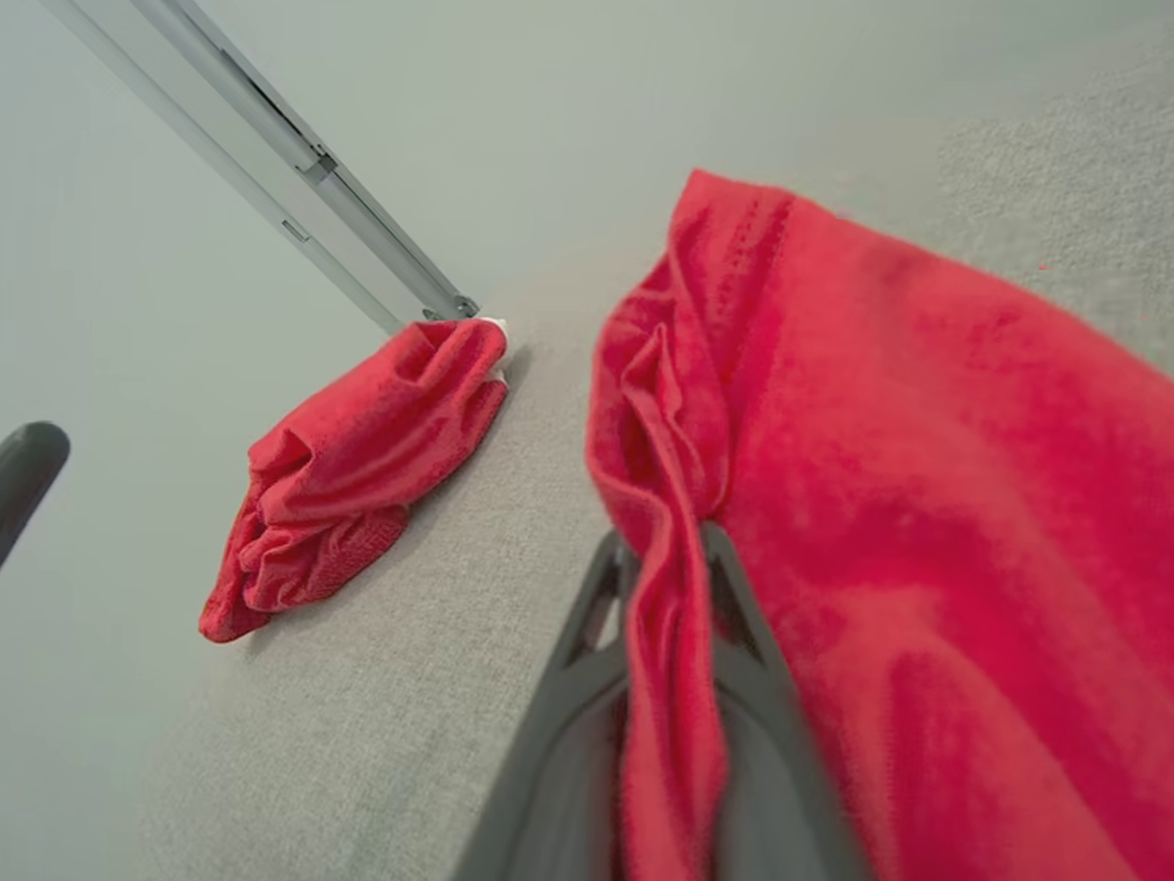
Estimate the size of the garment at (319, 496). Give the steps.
Physical size ≈ 19.5 cm
Edge pixels: (216, 581), (507, 343)
Size in pixels = √((507 − 216)² + (581 − 343)²) = 376 px
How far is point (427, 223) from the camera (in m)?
1.110
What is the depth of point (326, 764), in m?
0.307
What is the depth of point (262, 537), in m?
0.371
